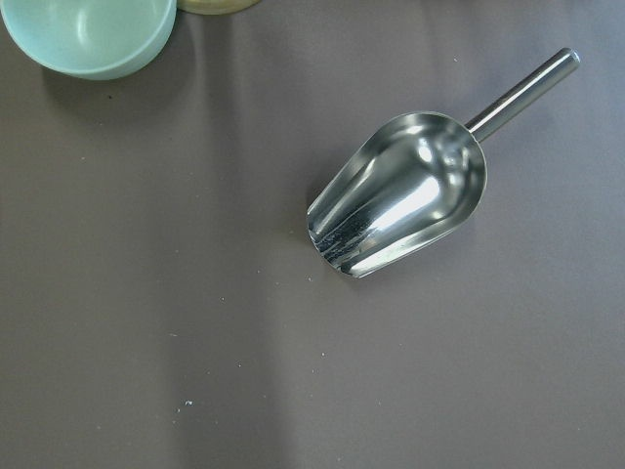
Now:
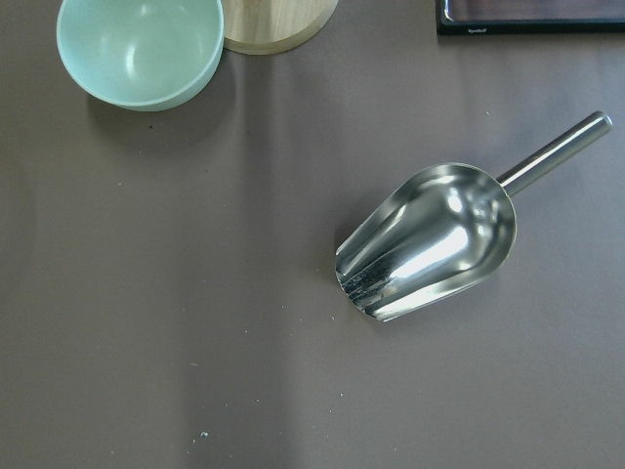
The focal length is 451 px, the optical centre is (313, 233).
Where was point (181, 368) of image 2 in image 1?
[160, 340]
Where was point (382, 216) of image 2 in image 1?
[352, 171]
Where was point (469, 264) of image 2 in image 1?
[442, 214]
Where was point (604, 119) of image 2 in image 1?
[571, 56]
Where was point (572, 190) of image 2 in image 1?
[544, 133]
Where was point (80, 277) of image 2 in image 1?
[51, 256]
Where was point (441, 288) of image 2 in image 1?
[415, 240]
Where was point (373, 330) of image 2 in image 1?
[350, 288]
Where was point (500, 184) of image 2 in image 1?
[469, 130]
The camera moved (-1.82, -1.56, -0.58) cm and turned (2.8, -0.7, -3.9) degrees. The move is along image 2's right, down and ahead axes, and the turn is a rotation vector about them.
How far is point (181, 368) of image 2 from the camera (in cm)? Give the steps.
Same point in image 1: (160, 340)
Lens distortion: small
Without the rotation = (160, 340) rotated by (-2.8, 0.7, 3.9) degrees = (157, 352)
Disparity in x = 157 − 181 = -24 px
Pixels from centre = 157 − 313 = -156 px
Depth = (focal length × move right − pixels from centre × move ahead) ÷ disparity = (451 × (-1.82) − (-156) × (-0.58)) ÷ (-24) = (-820.82 − 90.48) ÷ (-24) = -911.3 ÷ (-24) = 38.0 cm
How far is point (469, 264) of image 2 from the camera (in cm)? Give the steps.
Same point in image 1: (442, 214)
Lens distortion: small
Without the rotation = (442, 214) rotated by (-2.8, 0.7, 3.9) degrees = (448, 245)
Disparity in x = 448 − 469 = -21 px
Pixels from centre = 448 − 313 = 135 px
Depth = (focal length × move right − pixels from centre × move ahead) ÷ disparity = (451 × (-1.82) − 135 × (-0.58)) ÷ (-21) = (-820.82 − (-78.3)) ÷ (-21) = -742.52 ÷ (-21) = 35.4 cm
